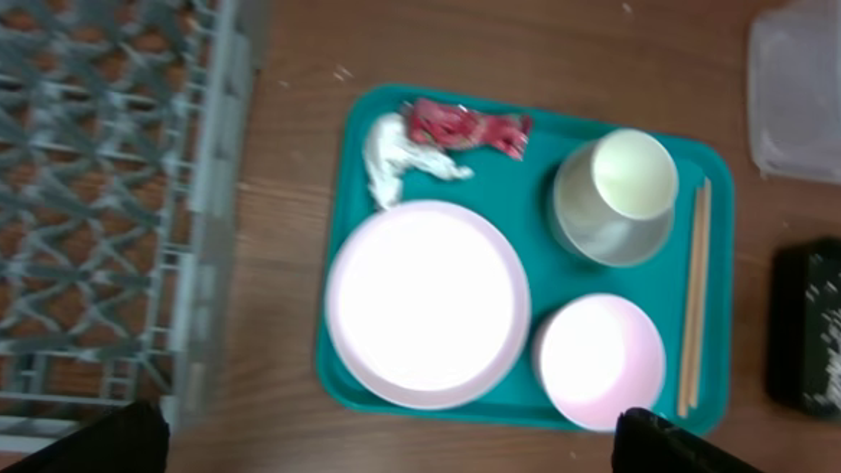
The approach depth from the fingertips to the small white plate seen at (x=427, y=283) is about 315 millimeters.
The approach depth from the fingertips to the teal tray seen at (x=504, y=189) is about 379 millimeters.
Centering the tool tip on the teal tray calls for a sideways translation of 111 millimeters to the right.
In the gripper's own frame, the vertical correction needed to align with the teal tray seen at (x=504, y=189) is 69 millimeters down.
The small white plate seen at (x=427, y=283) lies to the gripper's right.
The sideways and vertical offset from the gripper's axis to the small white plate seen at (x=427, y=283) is 33 millimeters to the right and 140 millimeters down.
